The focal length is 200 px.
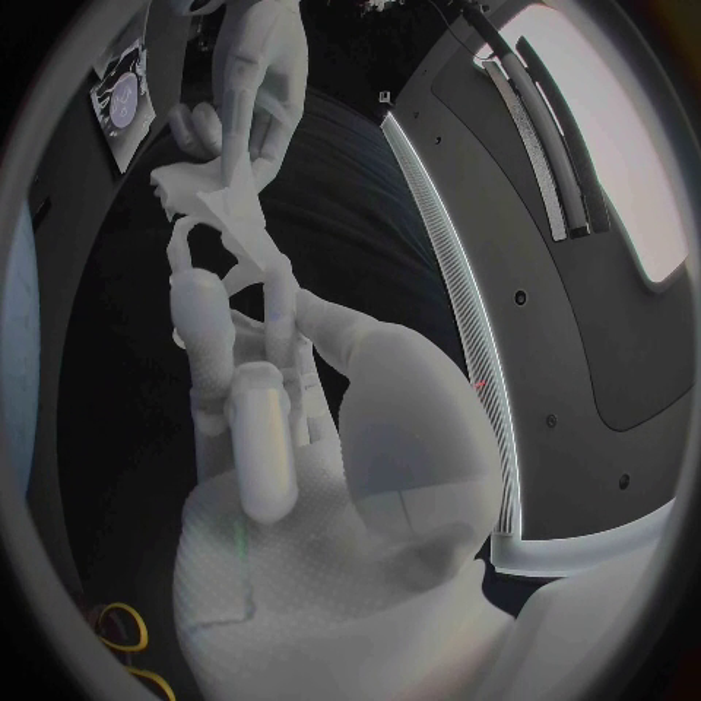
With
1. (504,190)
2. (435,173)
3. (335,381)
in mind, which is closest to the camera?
(335,381)

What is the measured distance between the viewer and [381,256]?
41.02 inches

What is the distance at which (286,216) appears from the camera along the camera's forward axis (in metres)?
0.76

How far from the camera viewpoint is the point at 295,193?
0.82 metres

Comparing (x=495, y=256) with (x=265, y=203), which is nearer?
(x=265, y=203)

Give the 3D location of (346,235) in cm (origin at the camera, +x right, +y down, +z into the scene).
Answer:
(0.7, -45.4, 92.7)

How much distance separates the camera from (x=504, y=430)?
1030 mm

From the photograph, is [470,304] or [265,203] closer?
[265,203]

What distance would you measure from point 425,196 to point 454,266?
62.5 cm

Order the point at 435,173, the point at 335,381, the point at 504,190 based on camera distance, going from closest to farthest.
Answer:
1. the point at 335,381
2. the point at 504,190
3. the point at 435,173

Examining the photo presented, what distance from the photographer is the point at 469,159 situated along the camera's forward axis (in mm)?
1125

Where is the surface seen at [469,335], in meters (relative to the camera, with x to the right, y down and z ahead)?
(0.897, -0.083, 1.268)

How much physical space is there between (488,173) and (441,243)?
610 millimetres

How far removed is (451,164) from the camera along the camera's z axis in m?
1.26

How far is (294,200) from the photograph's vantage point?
2.632 feet

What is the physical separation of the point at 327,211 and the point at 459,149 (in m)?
1.34

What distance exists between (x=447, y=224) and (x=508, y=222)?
503 millimetres

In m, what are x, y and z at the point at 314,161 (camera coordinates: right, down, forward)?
(-0.182, -0.894, 0.967)

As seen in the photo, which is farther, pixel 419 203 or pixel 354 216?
pixel 419 203

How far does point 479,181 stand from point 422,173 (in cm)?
59.0

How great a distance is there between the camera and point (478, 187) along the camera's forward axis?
3.652 ft

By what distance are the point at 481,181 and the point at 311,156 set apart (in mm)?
1241

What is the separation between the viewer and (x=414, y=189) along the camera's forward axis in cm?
159.2
